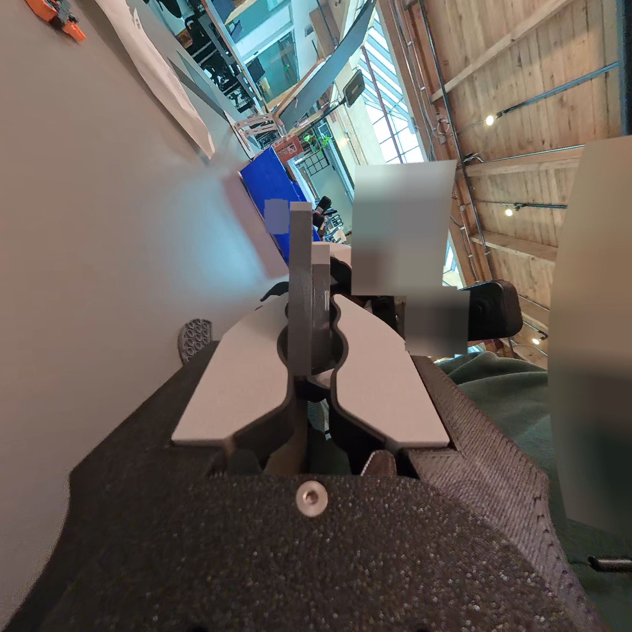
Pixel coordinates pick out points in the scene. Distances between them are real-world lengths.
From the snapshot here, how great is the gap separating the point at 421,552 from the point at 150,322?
0.191 m

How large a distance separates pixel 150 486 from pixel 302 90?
1.153 meters

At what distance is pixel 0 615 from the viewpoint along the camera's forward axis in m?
0.078

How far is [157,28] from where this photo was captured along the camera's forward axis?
2.000ft

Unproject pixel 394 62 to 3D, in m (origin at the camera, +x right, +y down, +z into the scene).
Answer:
(1.216, -3.951, 4.125)

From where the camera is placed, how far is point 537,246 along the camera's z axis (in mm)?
3837

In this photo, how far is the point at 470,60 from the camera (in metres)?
3.491

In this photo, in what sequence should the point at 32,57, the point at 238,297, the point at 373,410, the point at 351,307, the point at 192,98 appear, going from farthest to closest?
the point at 192,98, the point at 238,297, the point at 32,57, the point at 351,307, the point at 373,410

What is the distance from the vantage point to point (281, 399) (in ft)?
0.236

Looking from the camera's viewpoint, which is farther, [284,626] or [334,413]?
[334,413]

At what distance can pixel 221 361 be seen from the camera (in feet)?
0.277

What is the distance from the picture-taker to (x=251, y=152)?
1083 millimetres

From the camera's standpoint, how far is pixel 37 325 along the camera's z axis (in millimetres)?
119

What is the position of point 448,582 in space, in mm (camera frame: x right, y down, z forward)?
(20, 40, 40)

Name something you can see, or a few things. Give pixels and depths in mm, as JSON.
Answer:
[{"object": "grey lego panel assembly", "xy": [301, 273], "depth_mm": 93}]

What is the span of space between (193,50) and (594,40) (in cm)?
389.9

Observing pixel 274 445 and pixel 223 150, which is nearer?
pixel 274 445

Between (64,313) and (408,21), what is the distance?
590.2cm
